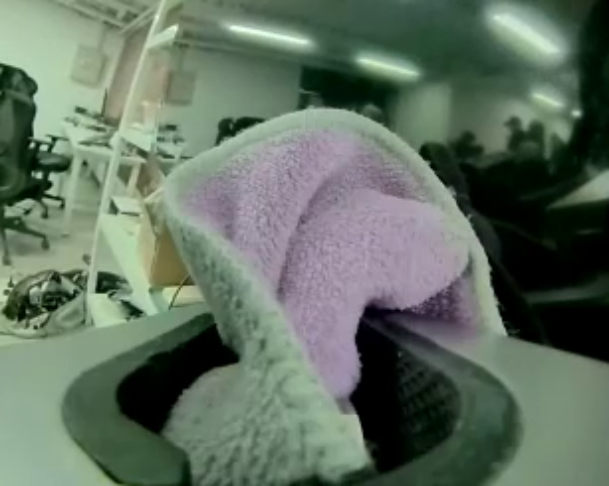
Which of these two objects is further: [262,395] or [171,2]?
[171,2]

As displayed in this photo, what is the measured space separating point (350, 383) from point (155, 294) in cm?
92.5

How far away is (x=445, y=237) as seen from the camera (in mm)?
88

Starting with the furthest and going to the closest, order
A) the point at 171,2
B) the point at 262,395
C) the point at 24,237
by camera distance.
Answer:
the point at 24,237, the point at 171,2, the point at 262,395

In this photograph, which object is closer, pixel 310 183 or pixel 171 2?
pixel 310 183

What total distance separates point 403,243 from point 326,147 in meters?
0.036

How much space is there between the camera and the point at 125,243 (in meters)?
1.155

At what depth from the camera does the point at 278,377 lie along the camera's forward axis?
2.87 inches

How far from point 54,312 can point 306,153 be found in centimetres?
182.9

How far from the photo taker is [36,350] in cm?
6.2

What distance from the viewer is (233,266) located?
0.256 feet

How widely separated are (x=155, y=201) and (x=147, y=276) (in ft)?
0.863

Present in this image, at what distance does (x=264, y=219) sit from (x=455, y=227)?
0.058m

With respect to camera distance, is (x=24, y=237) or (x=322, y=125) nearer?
(x=322, y=125)

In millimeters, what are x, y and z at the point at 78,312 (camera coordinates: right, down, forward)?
(-1183, 437, 1425)

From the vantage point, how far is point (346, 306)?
87 millimetres

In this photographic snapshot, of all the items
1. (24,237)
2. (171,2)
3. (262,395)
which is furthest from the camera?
(24,237)

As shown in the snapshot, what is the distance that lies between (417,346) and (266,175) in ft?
0.206

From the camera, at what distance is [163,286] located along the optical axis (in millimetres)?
923

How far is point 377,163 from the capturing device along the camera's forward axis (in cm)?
9.3

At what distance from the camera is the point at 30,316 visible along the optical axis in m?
1.275

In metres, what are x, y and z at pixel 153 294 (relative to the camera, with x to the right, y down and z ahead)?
(-0.452, 0.174, 0.884)

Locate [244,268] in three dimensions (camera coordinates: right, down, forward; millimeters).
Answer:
(-15, 7, 79)
